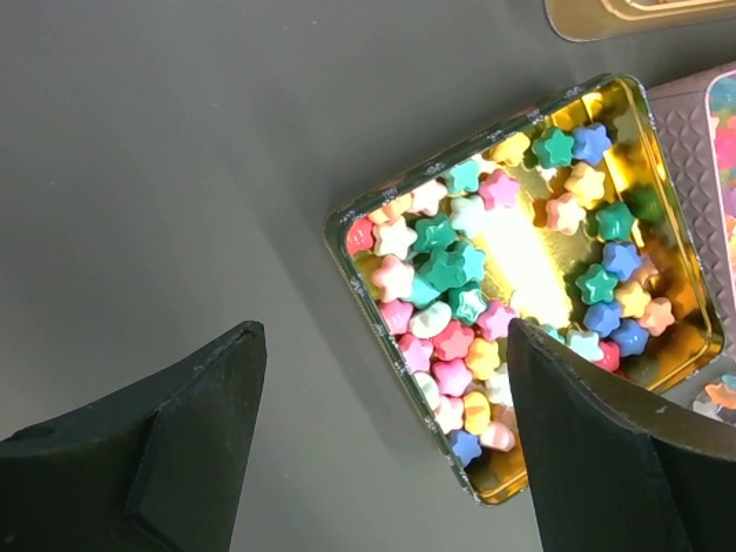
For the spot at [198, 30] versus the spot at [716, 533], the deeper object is the spot at [198, 30].
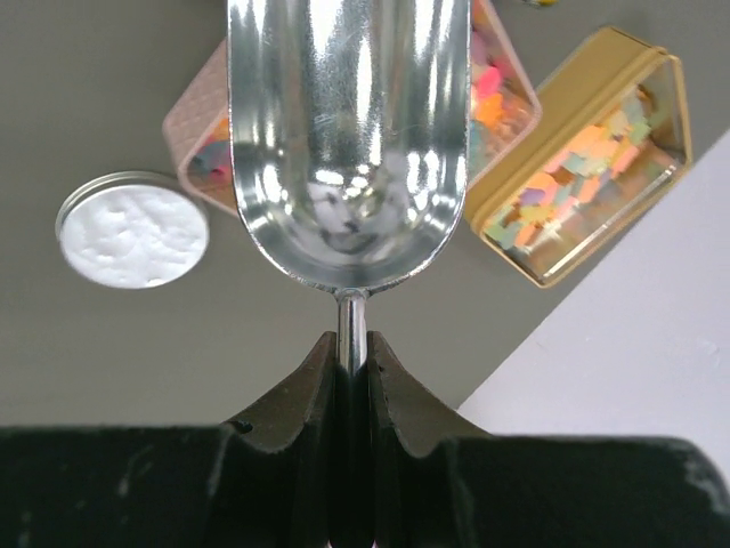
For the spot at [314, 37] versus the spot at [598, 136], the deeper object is the spot at [598, 136].
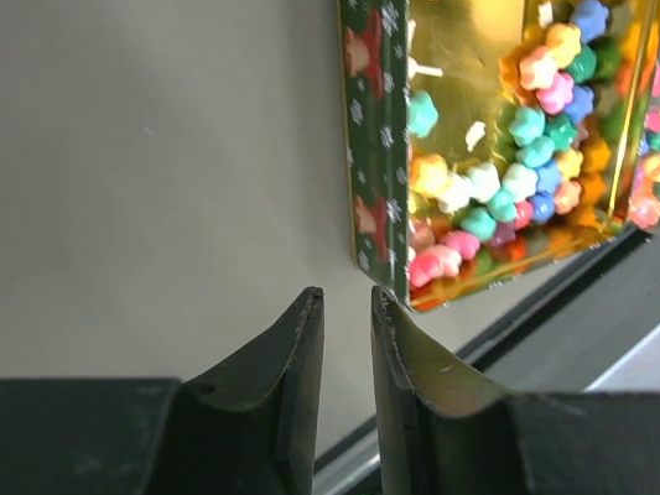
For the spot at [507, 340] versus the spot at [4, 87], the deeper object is the spot at [507, 340].
